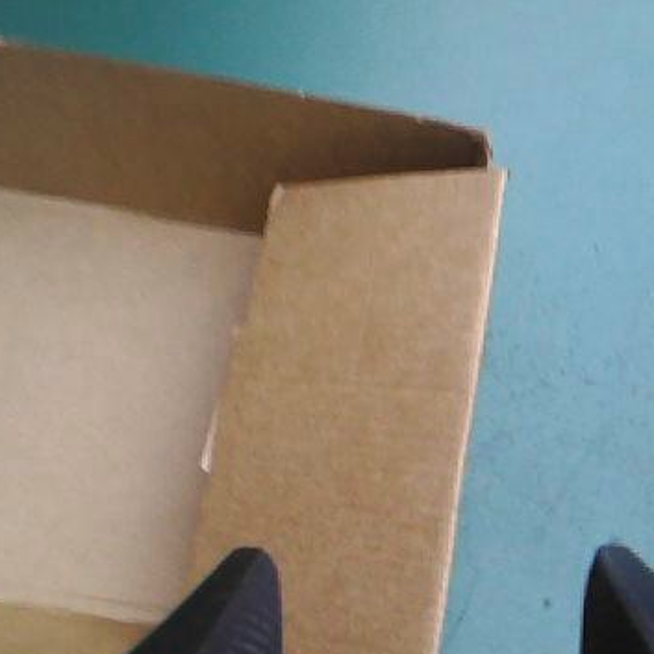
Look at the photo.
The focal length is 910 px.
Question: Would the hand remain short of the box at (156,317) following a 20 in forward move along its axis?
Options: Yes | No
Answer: No

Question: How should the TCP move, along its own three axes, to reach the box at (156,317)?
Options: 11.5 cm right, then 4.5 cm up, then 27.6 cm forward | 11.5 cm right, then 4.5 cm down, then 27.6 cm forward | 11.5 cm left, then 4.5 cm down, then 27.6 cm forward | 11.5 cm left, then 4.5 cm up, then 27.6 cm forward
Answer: 11.5 cm left, then 4.5 cm down, then 27.6 cm forward

